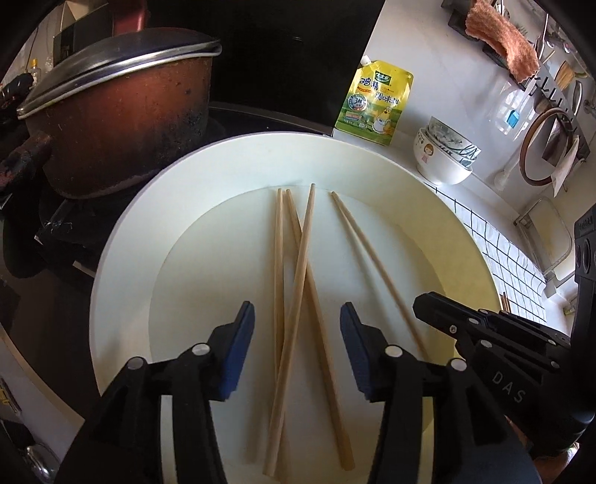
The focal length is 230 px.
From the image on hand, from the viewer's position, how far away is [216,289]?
0.494ft

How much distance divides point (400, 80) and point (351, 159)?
1.026ft

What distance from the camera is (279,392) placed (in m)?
0.119

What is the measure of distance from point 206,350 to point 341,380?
0.330 ft

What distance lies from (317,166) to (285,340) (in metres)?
0.159

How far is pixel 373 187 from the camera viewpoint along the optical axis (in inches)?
8.75

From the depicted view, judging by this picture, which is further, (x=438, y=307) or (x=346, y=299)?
(x=346, y=299)

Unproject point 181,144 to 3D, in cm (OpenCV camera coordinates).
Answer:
(-8.9, -8.1, 14.6)

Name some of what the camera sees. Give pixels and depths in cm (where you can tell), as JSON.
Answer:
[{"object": "large cream basin", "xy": [123, 238], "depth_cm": 9.8}, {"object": "lidded rusty-red pot", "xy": [123, 111]}]

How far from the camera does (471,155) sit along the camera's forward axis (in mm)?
296

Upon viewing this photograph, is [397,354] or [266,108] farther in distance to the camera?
[266,108]

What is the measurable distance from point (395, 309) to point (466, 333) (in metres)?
0.085

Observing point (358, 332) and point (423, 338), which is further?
point (423, 338)

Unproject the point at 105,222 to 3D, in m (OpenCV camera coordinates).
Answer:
(-0.153, -0.022, 0.133)

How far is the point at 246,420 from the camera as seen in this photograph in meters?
0.106

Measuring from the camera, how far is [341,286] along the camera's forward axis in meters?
0.177

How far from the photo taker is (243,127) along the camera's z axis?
331 mm

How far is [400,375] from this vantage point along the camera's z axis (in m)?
0.062
